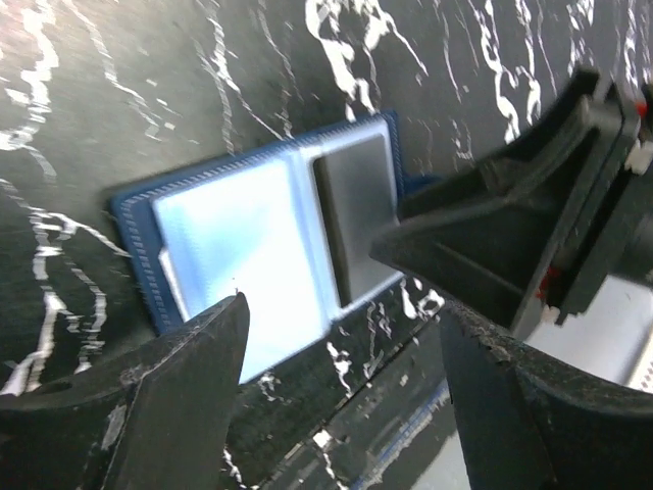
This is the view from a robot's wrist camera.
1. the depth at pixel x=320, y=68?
216 mm.
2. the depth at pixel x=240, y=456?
229 mm.
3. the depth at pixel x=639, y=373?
709 mm.
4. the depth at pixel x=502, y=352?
91 mm.
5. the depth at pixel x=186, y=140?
182 mm.
